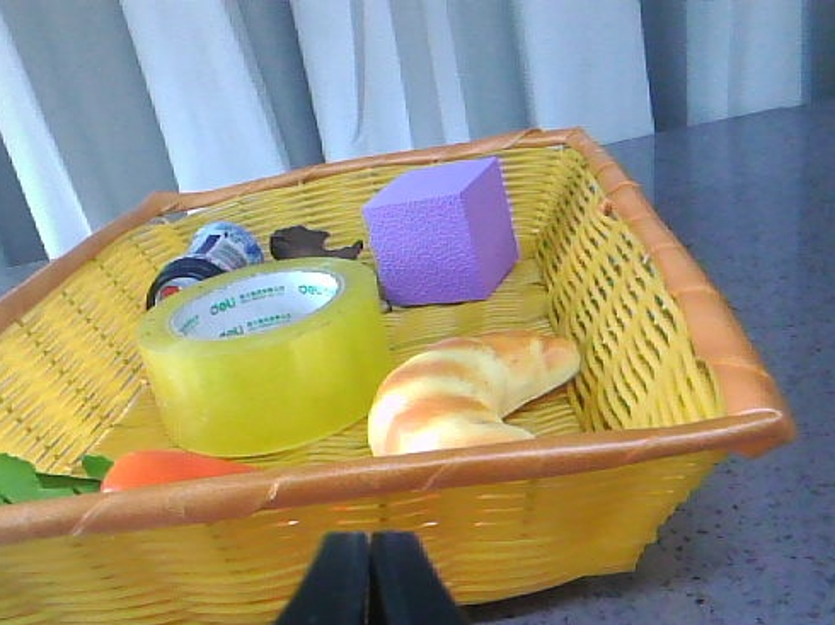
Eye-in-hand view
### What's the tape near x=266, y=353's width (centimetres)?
It measures about 10.5 centimetres.

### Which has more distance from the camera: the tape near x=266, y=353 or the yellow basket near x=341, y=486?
Probably the tape.

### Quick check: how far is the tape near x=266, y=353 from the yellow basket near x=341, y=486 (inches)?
Just about 6.1 inches.

